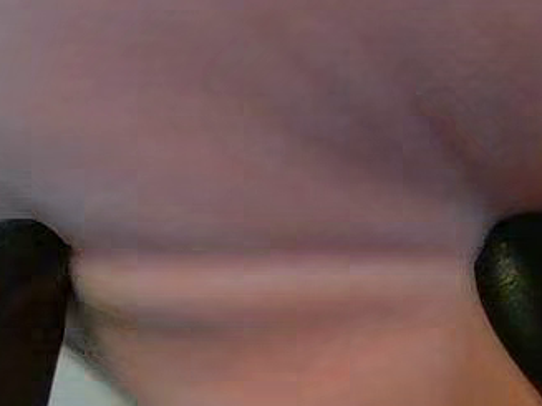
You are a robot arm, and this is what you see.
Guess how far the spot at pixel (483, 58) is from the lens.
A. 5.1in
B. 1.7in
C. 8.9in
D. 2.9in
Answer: D
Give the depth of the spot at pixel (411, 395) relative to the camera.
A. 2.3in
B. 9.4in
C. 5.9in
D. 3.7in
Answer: D
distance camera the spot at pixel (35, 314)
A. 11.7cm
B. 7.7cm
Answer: B
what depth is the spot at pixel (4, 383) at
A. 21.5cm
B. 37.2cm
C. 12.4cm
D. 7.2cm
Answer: D
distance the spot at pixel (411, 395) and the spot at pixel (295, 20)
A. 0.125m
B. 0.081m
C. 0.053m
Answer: C
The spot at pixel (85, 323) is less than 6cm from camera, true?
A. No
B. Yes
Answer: A
